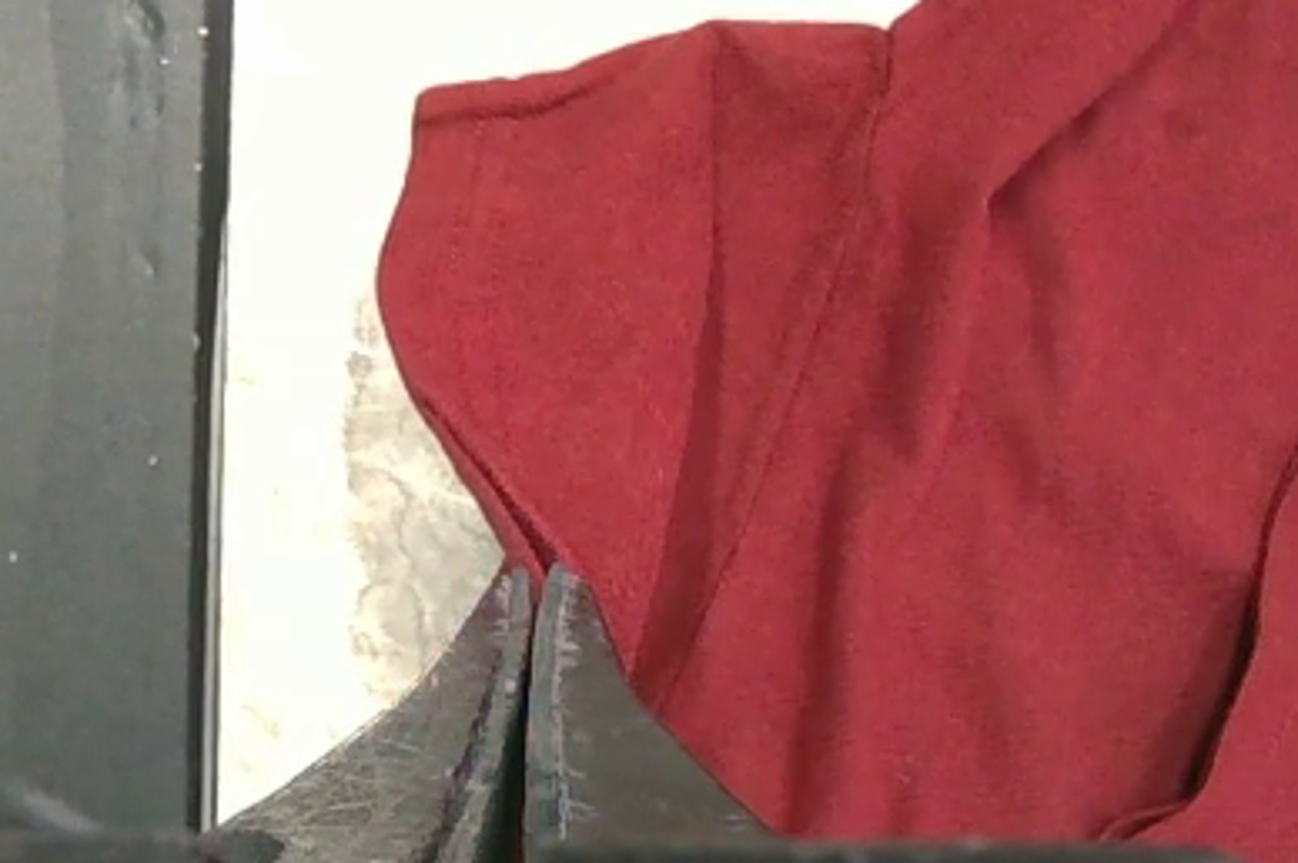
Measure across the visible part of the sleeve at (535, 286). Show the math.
Physical size ≈ 9.1 cm
Edge pixels: (389, 238), (795, 373)
Apparent size = √((795 - 389)² + (373 - 238)²) = 428 px
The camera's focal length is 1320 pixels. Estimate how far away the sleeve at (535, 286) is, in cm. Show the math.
Distance = focal length · physical size / apparent size = 1320 · 9.1 / 428 = 28.1 cm
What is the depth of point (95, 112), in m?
0.276
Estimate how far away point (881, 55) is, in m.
0.281
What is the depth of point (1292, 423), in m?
0.286
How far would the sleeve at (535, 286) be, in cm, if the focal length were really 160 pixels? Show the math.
Distance = focal length · physical size / apparent size = 160 · 9.1 / 428 = 3.4 cm
